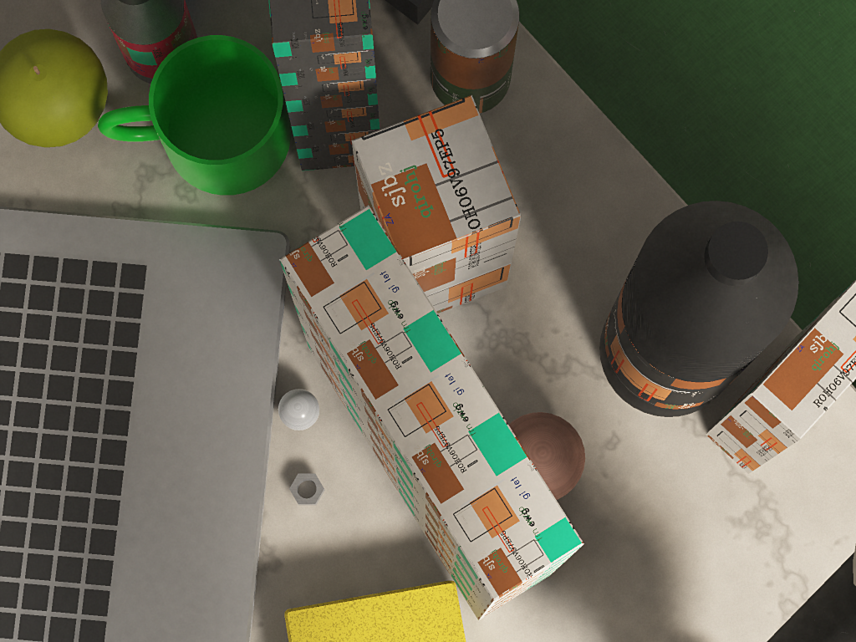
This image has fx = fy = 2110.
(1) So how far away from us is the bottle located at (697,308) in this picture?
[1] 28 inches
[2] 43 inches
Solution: 2
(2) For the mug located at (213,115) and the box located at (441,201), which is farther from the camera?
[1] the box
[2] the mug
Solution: 2
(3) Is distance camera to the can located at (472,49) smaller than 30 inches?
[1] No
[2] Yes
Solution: 1
